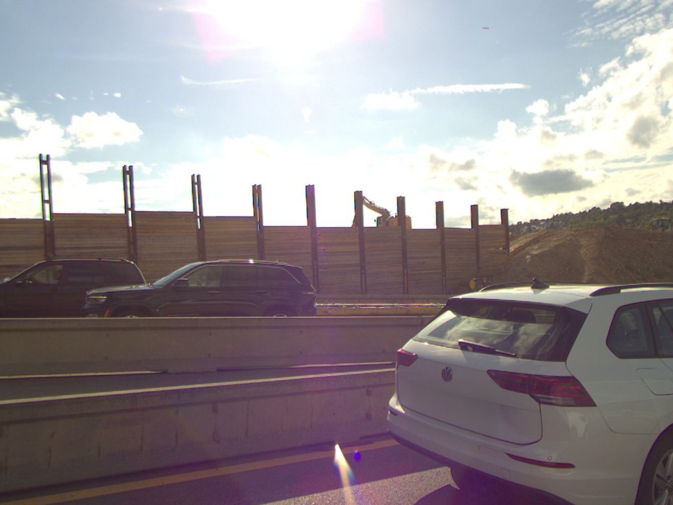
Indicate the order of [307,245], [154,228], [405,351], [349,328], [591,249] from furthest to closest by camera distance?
[591,249]
[307,245]
[154,228]
[349,328]
[405,351]

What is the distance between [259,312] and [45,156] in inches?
670

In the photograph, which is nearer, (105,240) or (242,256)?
(105,240)

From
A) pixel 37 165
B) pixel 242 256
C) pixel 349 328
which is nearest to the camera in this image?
pixel 349 328

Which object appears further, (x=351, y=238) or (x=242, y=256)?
(x=351, y=238)

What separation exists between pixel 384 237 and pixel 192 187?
1135 centimetres

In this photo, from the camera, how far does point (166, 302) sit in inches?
414

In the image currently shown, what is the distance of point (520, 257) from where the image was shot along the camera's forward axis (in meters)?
32.4

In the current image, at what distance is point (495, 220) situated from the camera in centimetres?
3679

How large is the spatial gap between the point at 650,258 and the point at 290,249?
26.3 meters

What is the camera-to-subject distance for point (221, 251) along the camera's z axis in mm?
25575

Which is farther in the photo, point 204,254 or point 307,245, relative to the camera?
point 307,245

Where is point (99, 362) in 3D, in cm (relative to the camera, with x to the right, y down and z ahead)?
(-341, 152, 767)

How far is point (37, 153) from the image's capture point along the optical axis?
21405 millimetres

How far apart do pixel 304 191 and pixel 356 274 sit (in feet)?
17.2

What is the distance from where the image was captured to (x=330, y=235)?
95.6 feet

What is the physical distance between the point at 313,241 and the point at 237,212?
4.48 metres

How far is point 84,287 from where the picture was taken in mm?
12911

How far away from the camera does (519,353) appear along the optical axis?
9.25 feet

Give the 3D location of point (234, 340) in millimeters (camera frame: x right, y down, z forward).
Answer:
(-1617, 1327, 8456)

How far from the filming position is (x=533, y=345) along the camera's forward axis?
290 cm

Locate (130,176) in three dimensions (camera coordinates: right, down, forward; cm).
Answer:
(-890, -312, 2335)

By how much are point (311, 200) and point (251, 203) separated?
137 inches
